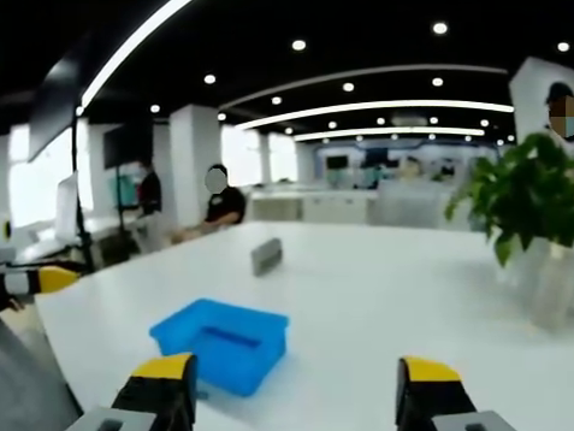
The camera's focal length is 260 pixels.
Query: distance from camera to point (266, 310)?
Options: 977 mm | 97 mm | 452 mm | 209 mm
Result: 452 mm
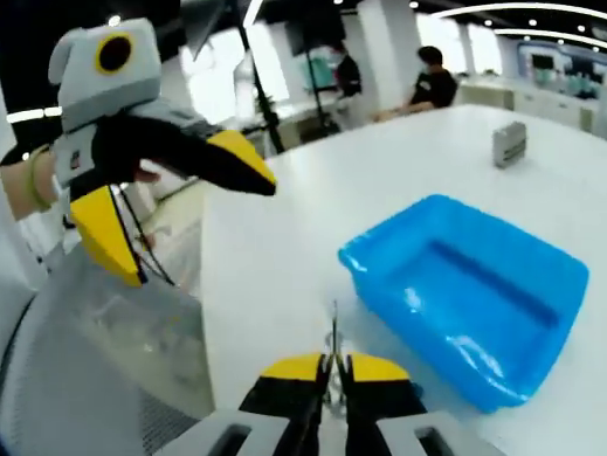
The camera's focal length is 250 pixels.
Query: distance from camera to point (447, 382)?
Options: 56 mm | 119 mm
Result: 119 mm
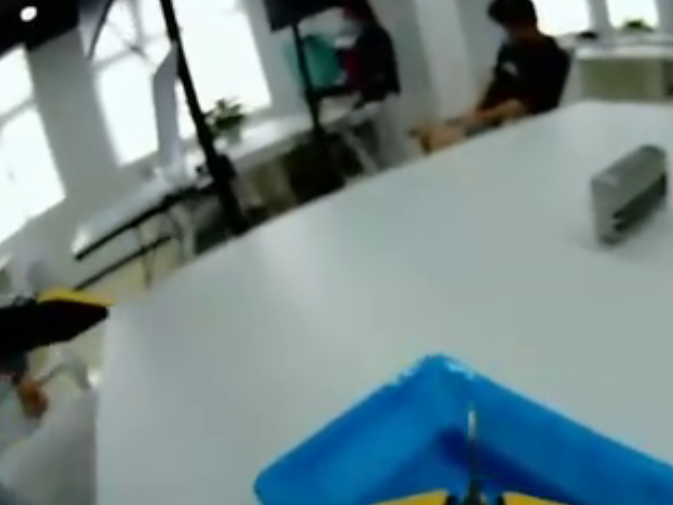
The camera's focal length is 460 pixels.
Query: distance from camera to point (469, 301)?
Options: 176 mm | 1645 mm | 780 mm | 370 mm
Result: 370 mm
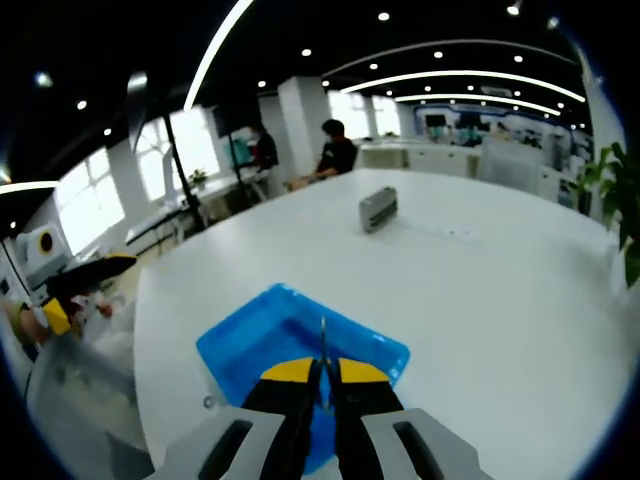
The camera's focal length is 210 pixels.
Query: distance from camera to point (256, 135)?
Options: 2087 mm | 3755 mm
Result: 2087 mm
